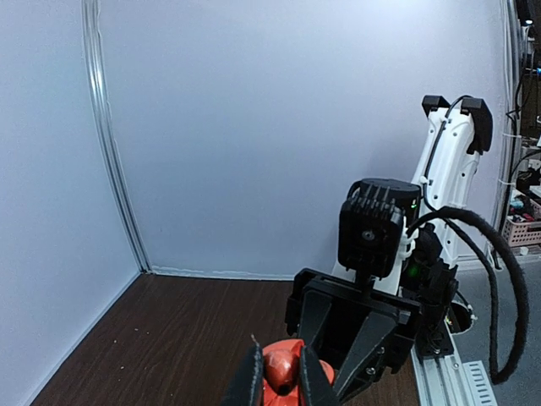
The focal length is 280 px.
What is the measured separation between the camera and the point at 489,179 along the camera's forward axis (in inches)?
21.64

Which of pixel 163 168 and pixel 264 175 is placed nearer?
pixel 264 175

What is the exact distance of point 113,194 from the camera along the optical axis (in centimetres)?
73.2

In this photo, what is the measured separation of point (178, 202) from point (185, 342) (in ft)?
1.208

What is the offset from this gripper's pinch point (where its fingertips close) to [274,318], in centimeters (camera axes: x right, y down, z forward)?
(-0.9, 17.0, 47.4)

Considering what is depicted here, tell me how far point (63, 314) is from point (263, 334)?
0.472 meters

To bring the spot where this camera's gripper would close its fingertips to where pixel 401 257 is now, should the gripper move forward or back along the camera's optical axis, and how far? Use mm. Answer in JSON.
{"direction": "forward", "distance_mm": 84}

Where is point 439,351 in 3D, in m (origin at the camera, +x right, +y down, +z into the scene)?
(0.281, 0.243, 0.402)

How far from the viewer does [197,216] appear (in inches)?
28.97

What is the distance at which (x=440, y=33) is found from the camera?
0.452m

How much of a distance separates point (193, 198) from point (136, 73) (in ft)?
1.205

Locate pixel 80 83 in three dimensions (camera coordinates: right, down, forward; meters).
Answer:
(-0.525, -0.342, 0.580)

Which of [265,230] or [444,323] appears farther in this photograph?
[265,230]

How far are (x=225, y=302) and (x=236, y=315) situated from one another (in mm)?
54

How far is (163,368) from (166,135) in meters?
0.534

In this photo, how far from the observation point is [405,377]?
0.383m

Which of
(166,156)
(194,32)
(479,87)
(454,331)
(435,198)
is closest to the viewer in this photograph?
(435,198)

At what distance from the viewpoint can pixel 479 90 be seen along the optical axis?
480mm

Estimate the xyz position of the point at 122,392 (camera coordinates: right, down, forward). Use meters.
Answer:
(-0.286, 0.332, 0.396)

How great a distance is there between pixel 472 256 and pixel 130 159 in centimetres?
96.4

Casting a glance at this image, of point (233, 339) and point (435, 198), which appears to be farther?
point (233, 339)

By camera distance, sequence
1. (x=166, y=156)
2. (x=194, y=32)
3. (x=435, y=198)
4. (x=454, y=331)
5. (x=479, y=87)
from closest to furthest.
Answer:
(x=435, y=198)
(x=454, y=331)
(x=479, y=87)
(x=194, y=32)
(x=166, y=156)

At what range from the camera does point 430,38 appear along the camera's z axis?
0.463 metres

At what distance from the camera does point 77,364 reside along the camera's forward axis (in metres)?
0.446

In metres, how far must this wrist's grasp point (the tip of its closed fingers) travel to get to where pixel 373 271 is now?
0.090

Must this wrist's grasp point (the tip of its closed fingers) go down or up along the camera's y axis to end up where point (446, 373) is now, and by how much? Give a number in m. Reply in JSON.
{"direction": "down", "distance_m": 0.216}

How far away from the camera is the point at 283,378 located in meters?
0.082
